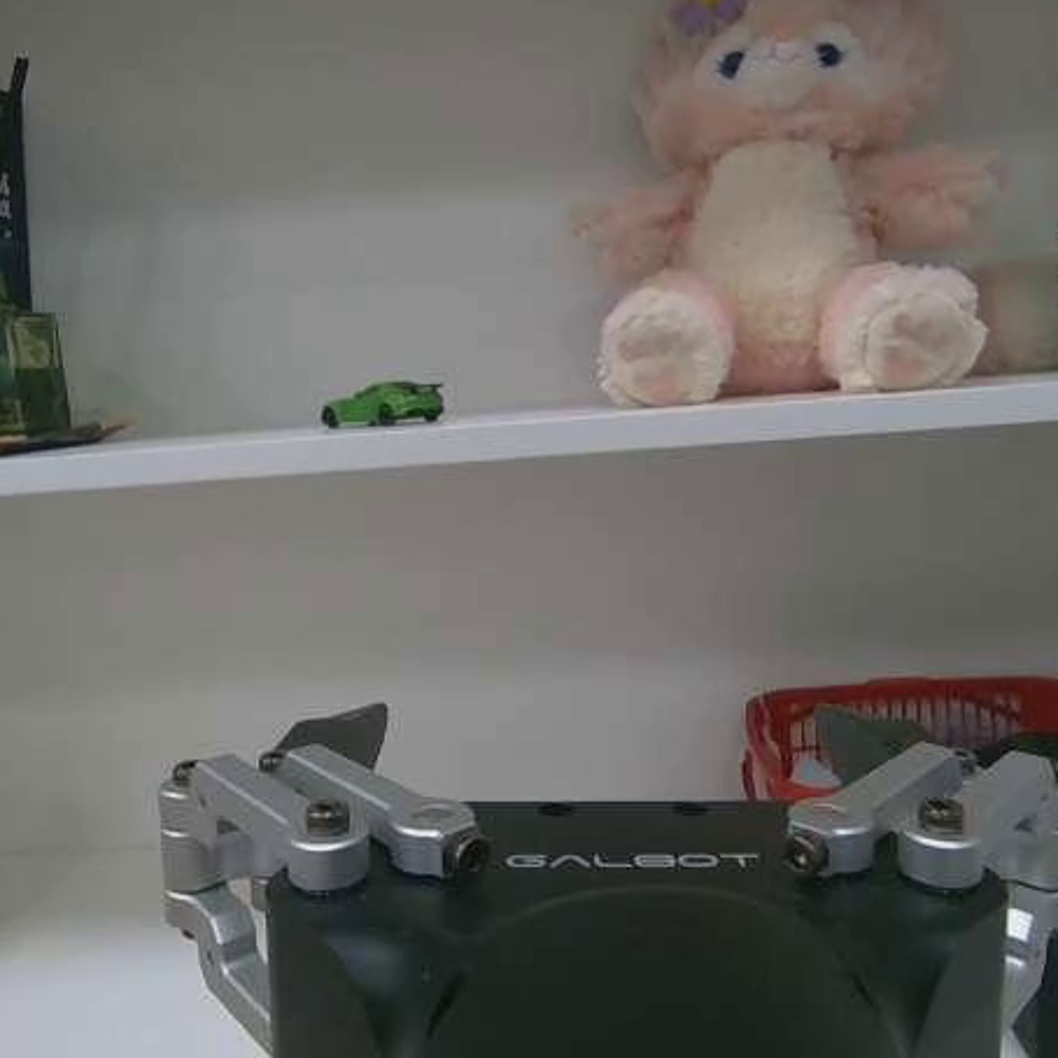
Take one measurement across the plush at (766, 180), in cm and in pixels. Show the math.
True size ~ 20.8 cm
Edge pixels: (634, 189), (995, 166)
Size in pixels = sqrt((995 - 634)**2 + (189 - 166)**2) = 362 px
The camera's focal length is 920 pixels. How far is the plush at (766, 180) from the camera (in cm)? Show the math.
Distance from the camera = focal length * true size / size in pixels = 920 * 20.8 / 362 = 52.9 cm
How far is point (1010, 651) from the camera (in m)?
0.697
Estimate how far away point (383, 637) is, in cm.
72.7
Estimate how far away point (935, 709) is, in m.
0.696
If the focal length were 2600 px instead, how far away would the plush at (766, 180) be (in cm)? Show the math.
Distance from the camera = focal length * true size / size in pixels = 2600 * 20.8 / 362 = 149.4 cm
